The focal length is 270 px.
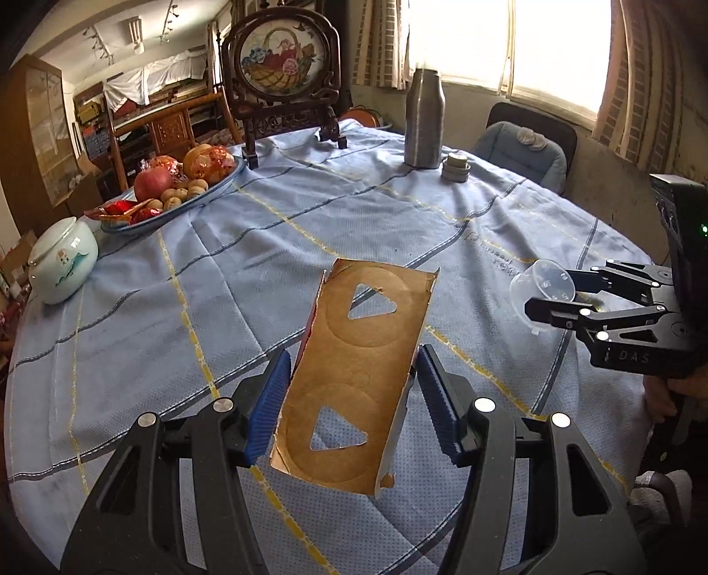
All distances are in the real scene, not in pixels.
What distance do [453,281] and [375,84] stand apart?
1392 millimetres

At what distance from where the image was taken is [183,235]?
31.2 centimetres

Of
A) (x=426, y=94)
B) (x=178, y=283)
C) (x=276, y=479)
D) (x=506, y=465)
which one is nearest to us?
(x=506, y=465)

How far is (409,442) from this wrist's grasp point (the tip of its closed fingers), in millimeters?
69

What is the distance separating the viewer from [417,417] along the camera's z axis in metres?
0.152

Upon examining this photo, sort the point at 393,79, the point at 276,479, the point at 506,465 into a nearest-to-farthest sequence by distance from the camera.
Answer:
the point at 506,465
the point at 276,479
the point at 393,79

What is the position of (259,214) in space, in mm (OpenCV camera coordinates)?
(-125, -93, 340)

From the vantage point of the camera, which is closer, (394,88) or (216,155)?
(216,155)

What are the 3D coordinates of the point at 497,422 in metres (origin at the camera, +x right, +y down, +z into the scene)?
(0.041, 0.039, 0.063)

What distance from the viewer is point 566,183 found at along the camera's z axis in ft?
2.739

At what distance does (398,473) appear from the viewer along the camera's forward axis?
12.7 cm

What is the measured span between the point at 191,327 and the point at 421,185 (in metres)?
0.370

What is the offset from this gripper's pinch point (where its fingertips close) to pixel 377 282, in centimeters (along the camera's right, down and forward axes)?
(1.3, -3.6, 1.8)

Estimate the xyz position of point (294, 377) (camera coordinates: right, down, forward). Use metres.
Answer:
(-0.029, 0.044, 0.122)

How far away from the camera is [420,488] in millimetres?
118

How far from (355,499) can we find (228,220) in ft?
1.128

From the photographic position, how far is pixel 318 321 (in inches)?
5.48

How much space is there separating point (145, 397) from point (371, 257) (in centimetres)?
24.1

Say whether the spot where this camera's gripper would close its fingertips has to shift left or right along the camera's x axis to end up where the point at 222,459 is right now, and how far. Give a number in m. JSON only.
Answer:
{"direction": "left", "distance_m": 0.032}

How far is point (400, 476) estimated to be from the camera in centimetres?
12.5

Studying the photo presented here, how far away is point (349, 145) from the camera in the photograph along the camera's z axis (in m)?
0.581

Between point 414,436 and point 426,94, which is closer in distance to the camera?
point 414,436

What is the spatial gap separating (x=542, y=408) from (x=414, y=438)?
97 mm

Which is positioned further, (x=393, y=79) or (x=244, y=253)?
(x=393, y=79)

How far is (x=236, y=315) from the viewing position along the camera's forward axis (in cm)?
21.3

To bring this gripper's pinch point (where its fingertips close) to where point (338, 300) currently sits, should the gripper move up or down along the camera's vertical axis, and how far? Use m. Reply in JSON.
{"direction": "up", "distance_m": 0.026}

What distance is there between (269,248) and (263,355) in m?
0.129
